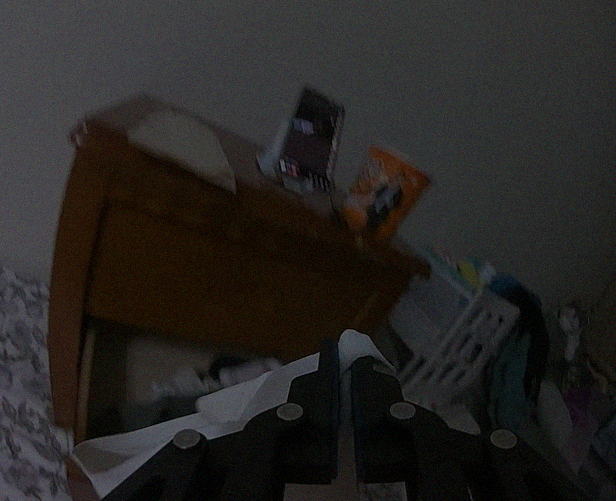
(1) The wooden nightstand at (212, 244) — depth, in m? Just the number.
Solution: 0.348
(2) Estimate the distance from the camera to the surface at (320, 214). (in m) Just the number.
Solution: 0.351
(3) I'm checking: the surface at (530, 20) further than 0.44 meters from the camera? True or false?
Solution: True
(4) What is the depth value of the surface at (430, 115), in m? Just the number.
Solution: 0.783
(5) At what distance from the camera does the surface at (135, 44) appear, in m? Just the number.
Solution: 0.483
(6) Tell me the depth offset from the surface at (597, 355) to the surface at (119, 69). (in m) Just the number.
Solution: -1.820
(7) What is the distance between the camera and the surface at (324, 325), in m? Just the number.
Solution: 0.478
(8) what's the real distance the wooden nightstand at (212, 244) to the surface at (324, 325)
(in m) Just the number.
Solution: 0.218
